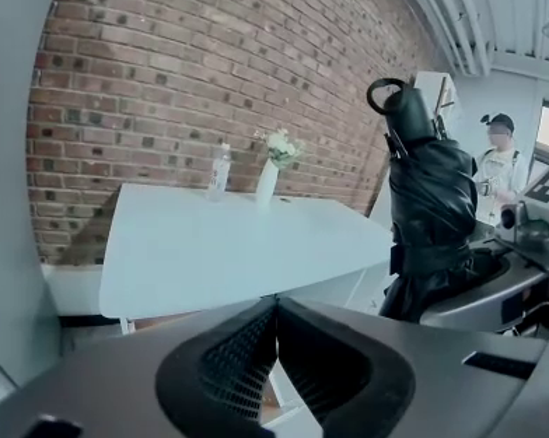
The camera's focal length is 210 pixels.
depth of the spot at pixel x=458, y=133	70.2 in
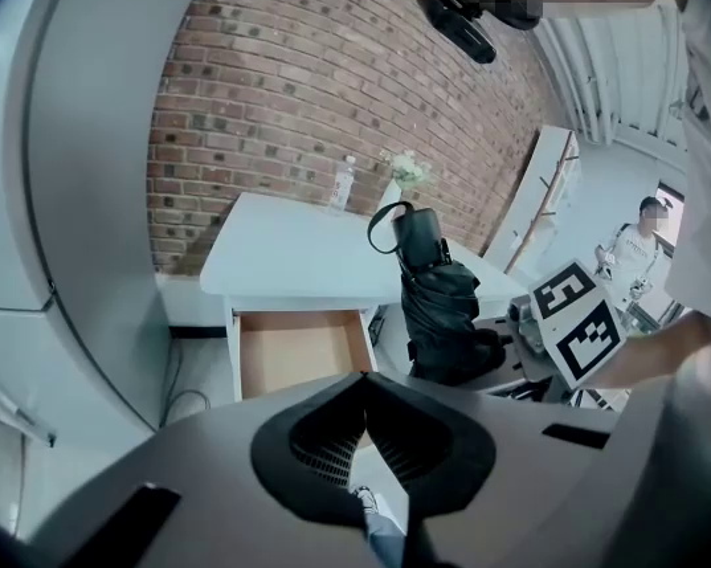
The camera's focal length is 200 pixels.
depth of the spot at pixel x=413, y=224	6.1 in
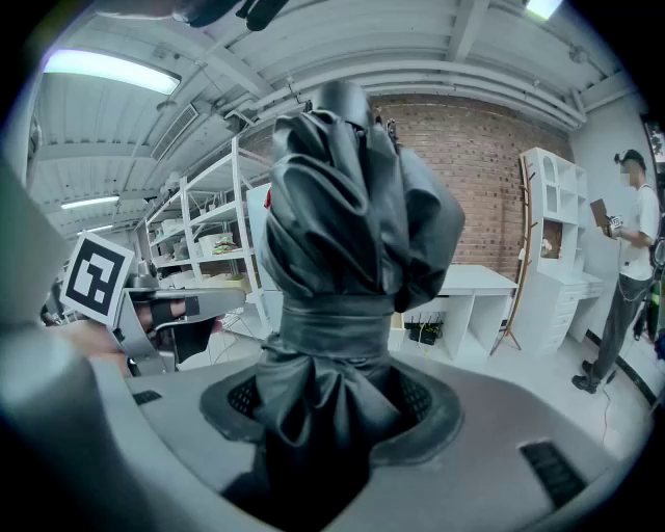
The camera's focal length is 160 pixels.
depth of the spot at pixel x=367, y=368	2.9 in
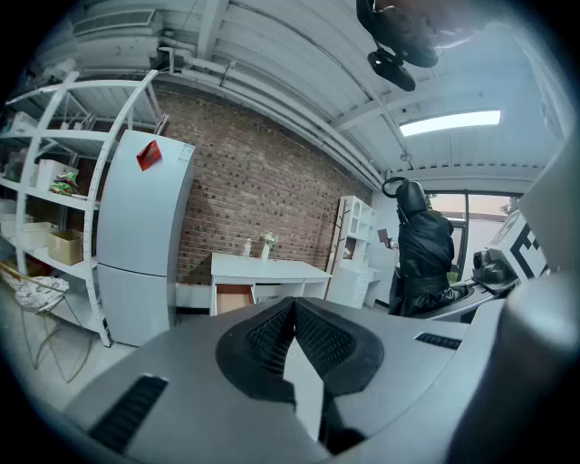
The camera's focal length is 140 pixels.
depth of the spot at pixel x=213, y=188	49.9 in
